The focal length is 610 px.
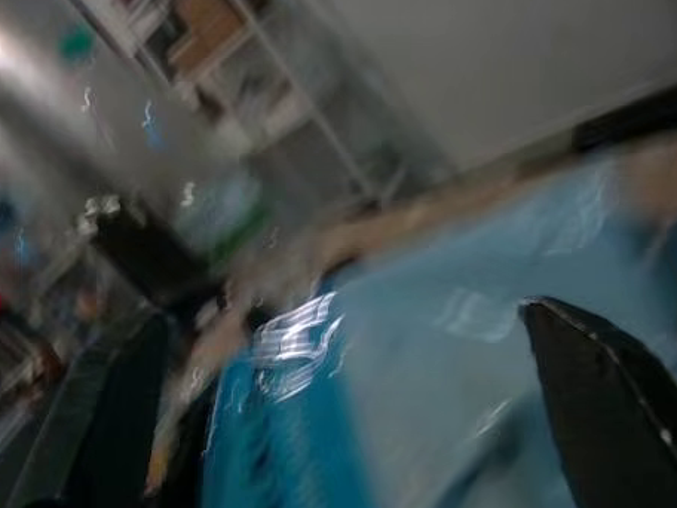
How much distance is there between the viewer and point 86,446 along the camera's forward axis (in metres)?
0.067

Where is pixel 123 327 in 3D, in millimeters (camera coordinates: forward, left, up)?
(90, 32, -11)

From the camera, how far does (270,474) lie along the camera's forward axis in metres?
0.180

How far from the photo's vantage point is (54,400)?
0.235 ft

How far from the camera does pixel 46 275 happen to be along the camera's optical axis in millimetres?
421

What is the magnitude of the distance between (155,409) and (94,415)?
0.030 meters

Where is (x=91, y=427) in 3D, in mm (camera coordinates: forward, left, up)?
(69, 29, -20)

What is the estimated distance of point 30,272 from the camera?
16.42 inches

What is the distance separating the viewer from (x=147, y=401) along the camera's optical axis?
0.092m

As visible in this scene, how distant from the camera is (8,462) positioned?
0.210 ft

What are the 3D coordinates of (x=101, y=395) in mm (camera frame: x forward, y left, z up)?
(73, 29, -18)

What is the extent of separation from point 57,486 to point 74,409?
0.010 meters

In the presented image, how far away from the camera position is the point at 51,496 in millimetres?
61

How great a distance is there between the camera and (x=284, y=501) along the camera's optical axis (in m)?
0.171
